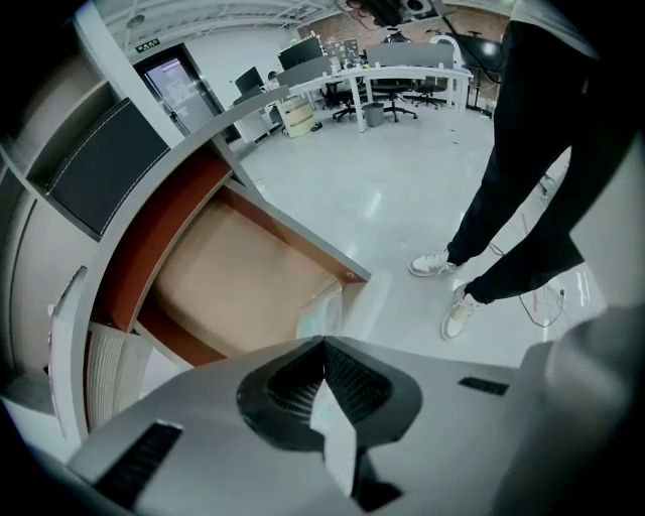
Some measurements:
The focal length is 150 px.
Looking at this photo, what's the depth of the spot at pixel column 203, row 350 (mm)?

135mm.

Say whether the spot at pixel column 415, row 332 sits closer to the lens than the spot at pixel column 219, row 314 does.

No.

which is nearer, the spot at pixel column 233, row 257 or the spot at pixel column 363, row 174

The spot at pixel column 233, row 257.

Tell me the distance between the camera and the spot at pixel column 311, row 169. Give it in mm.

1285mm.

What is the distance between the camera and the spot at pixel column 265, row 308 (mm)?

188mm.

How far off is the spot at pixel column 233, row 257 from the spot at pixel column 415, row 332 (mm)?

664mm.

